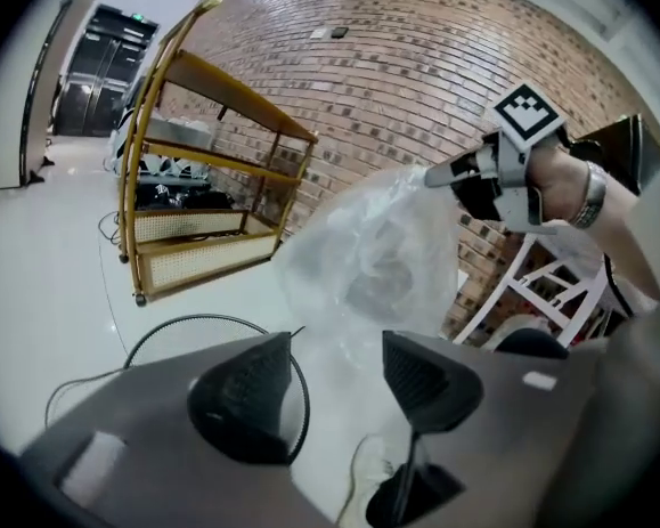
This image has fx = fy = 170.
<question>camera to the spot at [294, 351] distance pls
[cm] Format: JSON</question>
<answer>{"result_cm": 52.9}</answer>
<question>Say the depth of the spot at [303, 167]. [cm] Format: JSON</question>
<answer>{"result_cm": 74.5}</answer>
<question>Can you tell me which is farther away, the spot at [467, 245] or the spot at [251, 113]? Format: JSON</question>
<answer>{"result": "spot at [467, 245]"}</answer>
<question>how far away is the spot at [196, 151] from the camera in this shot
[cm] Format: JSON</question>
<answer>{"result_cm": 47.5}</answer>
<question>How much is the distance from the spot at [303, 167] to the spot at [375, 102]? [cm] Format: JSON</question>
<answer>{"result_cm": 45.6}</answer>
